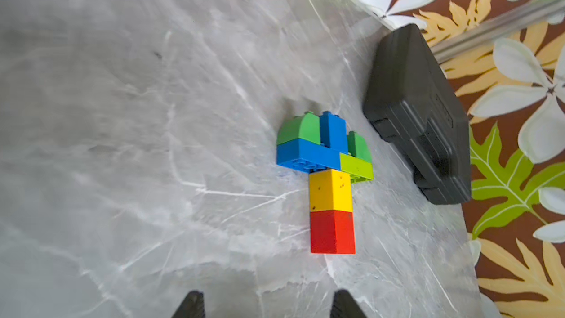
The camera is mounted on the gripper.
### In the camera image, does the yellow brick located at (330, 194) fail to be on the gripper's left?
yes

### Suppose the photo is turned upside down. Does the yellow brick located at (330, 194) end up nearer the bottom than the green brick located at (303, 127)?
no

